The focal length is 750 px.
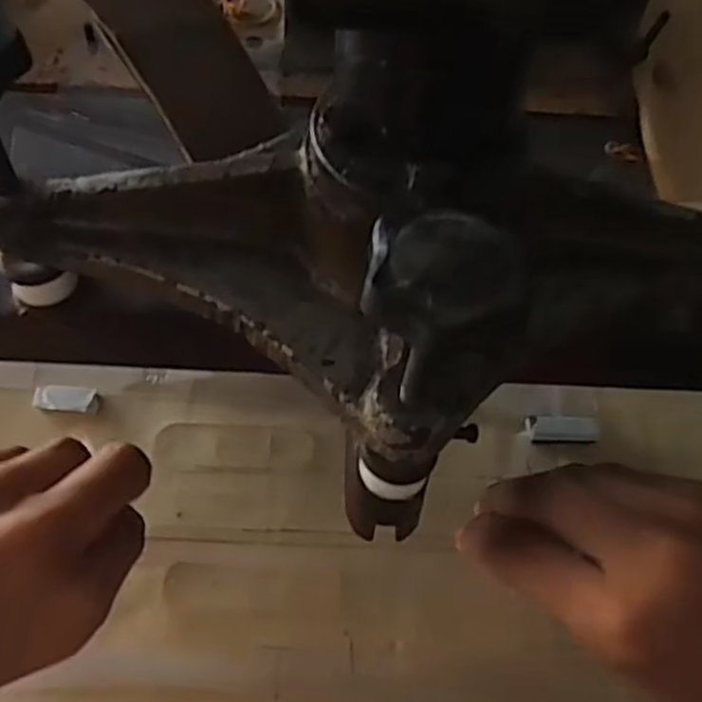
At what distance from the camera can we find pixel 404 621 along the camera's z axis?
0.939 feet

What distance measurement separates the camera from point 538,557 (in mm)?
240

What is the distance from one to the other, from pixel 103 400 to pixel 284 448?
0.082m

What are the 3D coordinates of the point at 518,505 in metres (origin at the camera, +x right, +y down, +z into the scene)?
(0.057, 0.052, 0.252)

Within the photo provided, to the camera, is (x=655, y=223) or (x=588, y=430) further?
(x=588, y=430)

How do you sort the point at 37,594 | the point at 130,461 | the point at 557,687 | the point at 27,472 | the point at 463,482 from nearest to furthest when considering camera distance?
the point at 37,594
the point at 27,472
the point at 130,461
the point at 557,687
the point at 463,482

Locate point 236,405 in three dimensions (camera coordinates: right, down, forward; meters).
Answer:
(-0.051, 0.024, 0.330)

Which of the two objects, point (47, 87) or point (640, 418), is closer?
point (640, 418)

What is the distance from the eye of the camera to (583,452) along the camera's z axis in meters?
0.331

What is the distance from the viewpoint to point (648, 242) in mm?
230

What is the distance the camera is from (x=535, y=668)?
27.8 cm

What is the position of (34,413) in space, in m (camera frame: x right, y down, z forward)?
(-0.137, 0.027, 0.324)

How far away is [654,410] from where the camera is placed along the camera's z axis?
1.122ft

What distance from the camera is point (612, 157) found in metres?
0.436

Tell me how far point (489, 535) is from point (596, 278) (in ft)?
0.304

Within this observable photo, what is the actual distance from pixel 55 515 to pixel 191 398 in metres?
0.138

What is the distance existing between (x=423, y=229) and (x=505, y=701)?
7.82 inches

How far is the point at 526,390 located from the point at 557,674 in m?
0.120

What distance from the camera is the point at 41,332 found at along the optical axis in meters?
0.263

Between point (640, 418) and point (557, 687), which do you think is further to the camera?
point (640, 418)

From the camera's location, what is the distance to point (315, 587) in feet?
0.954

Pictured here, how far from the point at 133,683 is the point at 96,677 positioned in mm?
13

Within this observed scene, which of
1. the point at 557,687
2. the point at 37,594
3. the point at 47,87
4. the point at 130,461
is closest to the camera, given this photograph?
the point at 37,594
